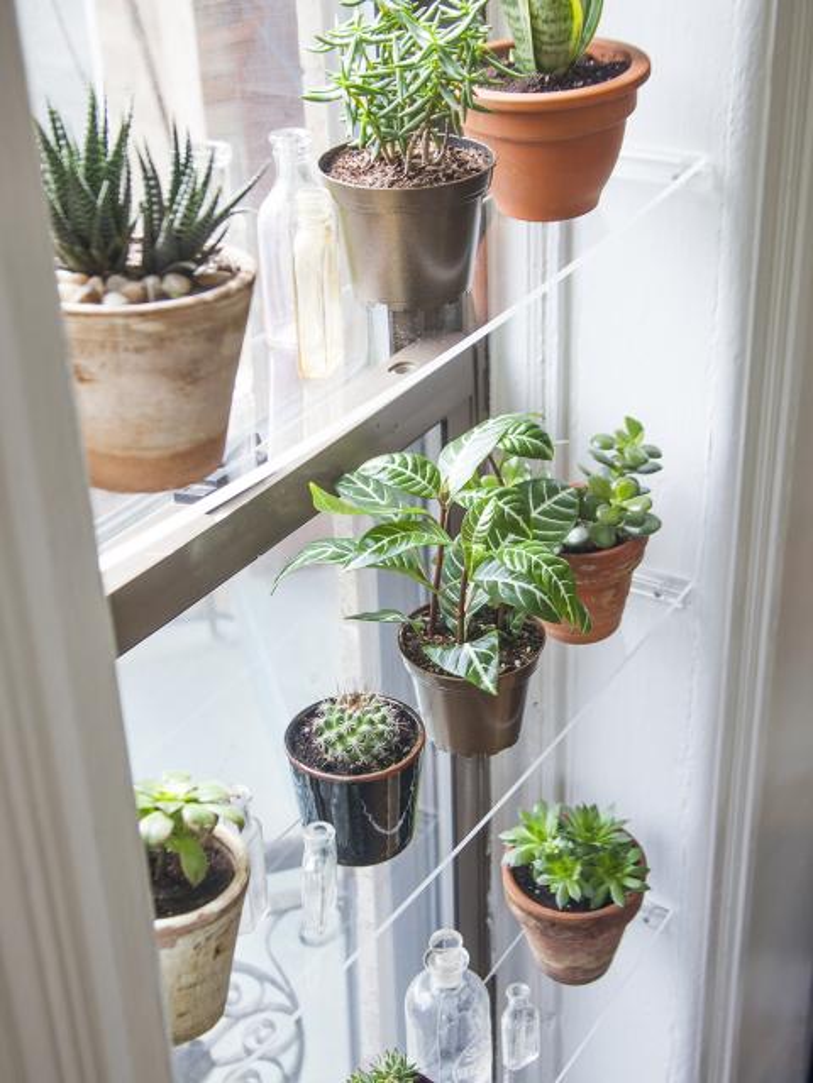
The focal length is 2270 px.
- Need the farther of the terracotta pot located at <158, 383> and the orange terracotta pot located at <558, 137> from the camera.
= orange terracotta pot
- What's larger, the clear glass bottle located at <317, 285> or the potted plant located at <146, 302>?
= potted plant
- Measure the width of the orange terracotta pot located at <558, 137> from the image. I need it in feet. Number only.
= 0.4
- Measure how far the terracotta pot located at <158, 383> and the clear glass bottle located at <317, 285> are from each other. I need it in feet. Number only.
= 0.9
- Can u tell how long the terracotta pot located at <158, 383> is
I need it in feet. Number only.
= 0.4
